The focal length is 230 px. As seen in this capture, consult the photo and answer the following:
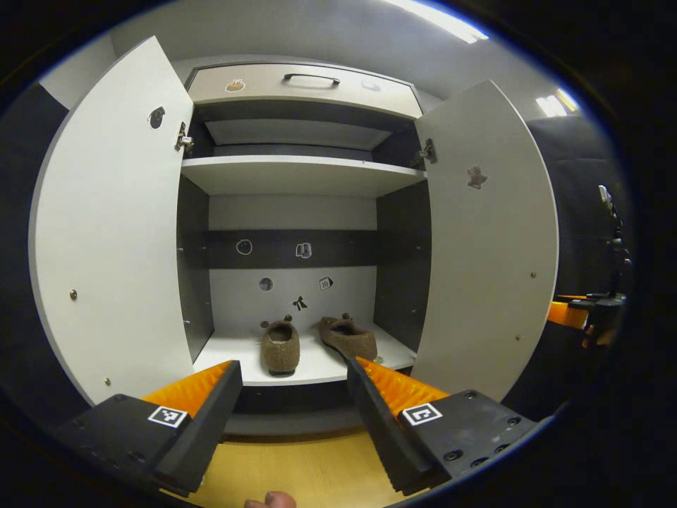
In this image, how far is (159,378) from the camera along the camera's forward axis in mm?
178

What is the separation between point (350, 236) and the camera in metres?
0.675

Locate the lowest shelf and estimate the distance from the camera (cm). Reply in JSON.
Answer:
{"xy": [236, 353], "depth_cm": 43.1}

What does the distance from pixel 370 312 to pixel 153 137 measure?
0.736 meters

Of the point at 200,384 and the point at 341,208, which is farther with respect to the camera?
the point at 341,208

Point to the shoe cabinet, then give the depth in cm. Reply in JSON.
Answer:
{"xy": [301, 176], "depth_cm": 45.2}

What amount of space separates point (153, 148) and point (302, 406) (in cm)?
70.5

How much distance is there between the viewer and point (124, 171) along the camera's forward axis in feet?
0.443

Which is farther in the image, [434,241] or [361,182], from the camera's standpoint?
[361,182]

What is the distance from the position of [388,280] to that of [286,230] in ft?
1.073

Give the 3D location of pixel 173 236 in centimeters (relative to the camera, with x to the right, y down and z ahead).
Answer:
(-25.3, -3.3, 28.2)

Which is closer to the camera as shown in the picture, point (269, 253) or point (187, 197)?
point (187, 197)

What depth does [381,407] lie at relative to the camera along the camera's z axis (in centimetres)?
8.3

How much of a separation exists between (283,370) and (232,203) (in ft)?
1.635

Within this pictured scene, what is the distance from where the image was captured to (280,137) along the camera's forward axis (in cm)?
54.4

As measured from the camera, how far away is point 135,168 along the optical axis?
0.155 metres

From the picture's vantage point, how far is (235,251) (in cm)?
56.8

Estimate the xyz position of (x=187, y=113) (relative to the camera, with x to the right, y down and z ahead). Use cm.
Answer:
(-24.8, -29.4, 25.7)

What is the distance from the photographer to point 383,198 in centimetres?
64.3
